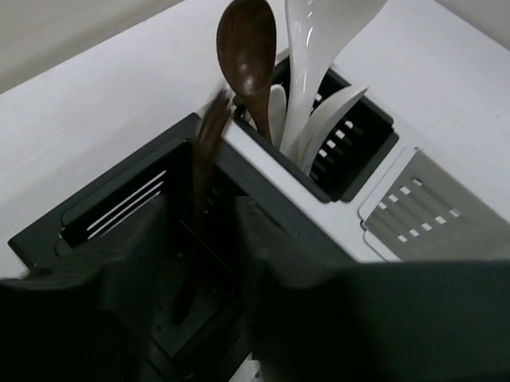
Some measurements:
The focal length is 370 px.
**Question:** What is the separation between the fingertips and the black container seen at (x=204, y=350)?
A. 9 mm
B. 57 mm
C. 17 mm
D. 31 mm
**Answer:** B

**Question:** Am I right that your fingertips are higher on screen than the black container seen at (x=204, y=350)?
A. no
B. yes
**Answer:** B

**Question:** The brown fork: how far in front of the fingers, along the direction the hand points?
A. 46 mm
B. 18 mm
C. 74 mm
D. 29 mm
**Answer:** A

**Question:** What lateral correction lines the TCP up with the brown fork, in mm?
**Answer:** right 6 mm

